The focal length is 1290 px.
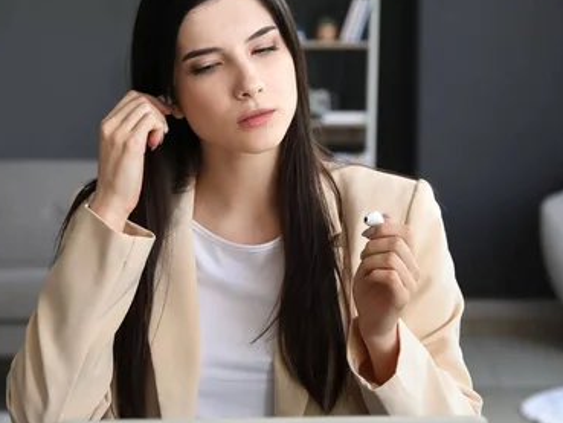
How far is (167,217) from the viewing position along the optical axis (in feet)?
5.66

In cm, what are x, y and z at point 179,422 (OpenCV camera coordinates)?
(-8, 16, 99)

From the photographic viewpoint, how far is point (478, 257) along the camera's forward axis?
6.28 meters

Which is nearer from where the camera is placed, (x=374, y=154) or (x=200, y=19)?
(x=200, y=19)

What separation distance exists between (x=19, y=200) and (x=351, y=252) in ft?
11.8

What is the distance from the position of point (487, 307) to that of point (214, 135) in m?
4.77

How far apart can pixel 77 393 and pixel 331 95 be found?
5163 mm

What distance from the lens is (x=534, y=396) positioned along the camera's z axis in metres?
4.61

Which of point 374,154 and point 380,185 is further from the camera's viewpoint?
point 374,154

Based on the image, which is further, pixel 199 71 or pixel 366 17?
pixel 366 17

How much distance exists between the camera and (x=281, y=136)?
161 cm

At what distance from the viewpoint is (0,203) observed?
5.09 m

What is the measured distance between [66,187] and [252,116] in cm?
359

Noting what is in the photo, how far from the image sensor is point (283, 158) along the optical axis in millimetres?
1741

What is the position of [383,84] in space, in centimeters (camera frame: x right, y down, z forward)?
(53, -65, 669)

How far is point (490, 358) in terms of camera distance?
538cm

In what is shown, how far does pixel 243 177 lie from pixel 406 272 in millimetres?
395

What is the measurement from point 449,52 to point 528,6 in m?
0.42

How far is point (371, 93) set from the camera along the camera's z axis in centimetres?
633

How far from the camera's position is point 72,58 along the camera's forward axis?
6.76 metres

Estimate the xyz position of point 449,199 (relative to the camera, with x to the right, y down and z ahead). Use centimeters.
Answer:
(80, -6, 623)
